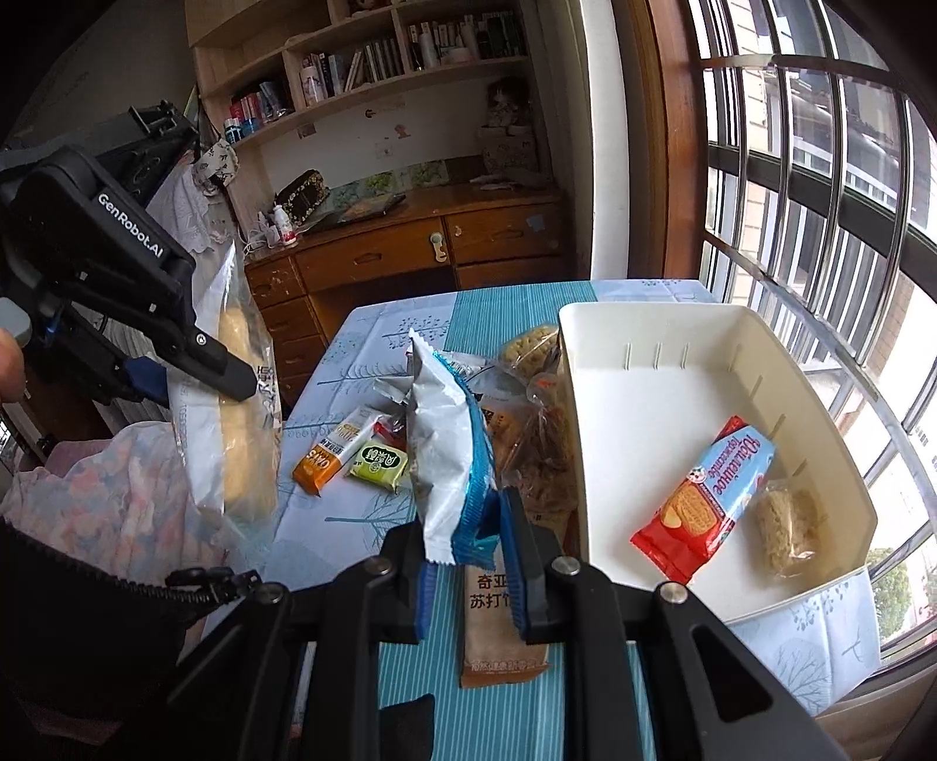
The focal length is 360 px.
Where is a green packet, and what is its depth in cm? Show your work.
Position in the image: (380, 466)
Edges: (371, 484), (386, 444)
Size in pixels = √((386 - 371)² + (484 - 444)²) = 43 px
Real size ≈ 4.3 cm
Distance = focal length · real size / size in pixels = 360 · 4.3 / 43 = 36.0 cm
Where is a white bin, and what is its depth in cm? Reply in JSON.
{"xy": [633, 328], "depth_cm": 36.2}
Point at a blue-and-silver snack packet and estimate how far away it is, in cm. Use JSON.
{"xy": [444, 445], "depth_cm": 10.2}
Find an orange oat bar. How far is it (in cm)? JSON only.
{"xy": [327, 457], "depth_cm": 35.2}
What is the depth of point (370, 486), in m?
0.343
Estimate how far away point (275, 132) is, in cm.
98.4
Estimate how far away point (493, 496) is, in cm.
11.0
